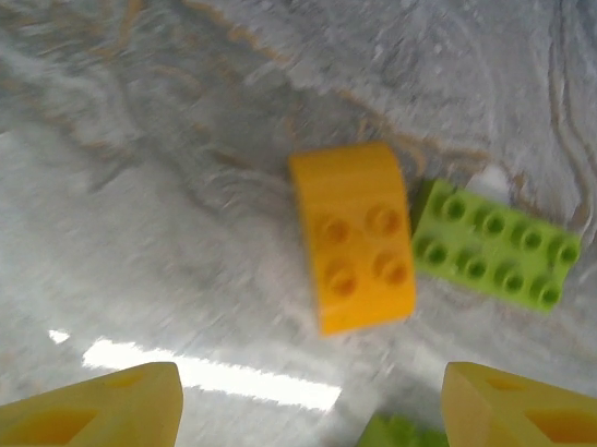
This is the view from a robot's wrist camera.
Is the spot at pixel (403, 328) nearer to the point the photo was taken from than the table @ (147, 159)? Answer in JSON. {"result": false}
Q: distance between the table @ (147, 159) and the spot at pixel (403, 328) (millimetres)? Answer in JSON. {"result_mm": 107}
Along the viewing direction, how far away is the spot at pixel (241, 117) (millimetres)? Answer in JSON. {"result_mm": 137}
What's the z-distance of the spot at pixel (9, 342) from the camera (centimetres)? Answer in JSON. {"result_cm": 13.7}
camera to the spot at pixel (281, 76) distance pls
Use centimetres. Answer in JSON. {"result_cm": 13.7}
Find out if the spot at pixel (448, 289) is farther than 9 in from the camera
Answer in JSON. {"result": false}
